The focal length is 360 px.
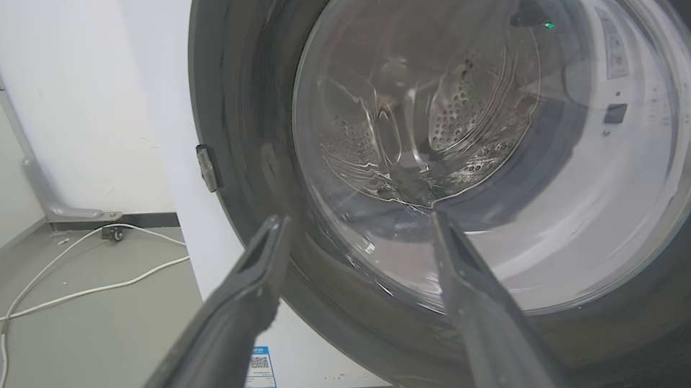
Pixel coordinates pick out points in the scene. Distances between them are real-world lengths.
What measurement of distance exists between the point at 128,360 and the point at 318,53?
70.3cm

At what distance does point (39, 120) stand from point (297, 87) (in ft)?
3.213

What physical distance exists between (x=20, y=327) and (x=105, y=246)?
11.85 inches

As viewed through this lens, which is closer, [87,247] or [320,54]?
[320,54]

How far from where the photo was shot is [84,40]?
2.842ft

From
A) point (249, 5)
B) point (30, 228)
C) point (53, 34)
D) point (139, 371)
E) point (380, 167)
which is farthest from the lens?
point (30, 228)

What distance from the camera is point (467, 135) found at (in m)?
0.439

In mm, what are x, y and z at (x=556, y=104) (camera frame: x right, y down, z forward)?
(240, -103, 390)

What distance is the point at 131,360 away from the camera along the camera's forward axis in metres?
0.701

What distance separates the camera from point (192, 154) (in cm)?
38.9

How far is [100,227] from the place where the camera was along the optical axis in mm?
1099

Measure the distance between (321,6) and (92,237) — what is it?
111.5 cm

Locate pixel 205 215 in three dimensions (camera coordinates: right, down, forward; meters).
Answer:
(-0.164, 0.026, 0.426)

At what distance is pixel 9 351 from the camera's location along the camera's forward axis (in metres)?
0.735

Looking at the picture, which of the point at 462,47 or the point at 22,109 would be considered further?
the point at 22,109

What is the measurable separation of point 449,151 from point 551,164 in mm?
122

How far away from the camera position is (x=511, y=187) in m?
0.440

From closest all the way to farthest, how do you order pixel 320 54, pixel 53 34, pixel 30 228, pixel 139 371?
pixel 320 54 → pixel 139 371 → pixel 53 34 → pixel 30 228

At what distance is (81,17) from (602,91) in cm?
105.2

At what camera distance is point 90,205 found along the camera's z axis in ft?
3.600

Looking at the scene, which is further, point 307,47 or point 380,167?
point 380,167

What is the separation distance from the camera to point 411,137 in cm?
44.3

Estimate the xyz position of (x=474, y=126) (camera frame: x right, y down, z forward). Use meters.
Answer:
(0.159, -0.084, 0.433)
